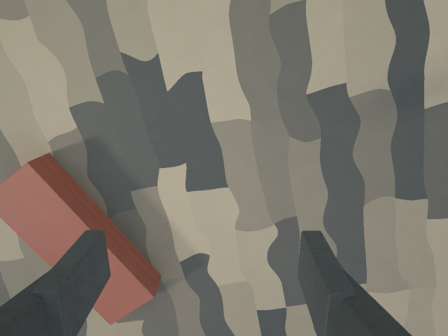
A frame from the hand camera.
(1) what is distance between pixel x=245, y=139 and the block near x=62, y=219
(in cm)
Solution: Close to 12.5 centimetres.
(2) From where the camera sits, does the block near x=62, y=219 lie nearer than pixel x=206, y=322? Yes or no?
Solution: yes
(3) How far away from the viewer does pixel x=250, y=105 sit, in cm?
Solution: It's 19.4 centimetres away.
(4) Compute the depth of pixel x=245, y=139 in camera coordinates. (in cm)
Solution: I'd say 20.1 centimetres.
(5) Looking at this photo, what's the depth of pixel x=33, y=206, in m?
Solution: Approximately 0.188 metres.
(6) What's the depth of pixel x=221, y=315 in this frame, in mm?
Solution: Pixel x=221, y=315 sits about 241 millimetres away.
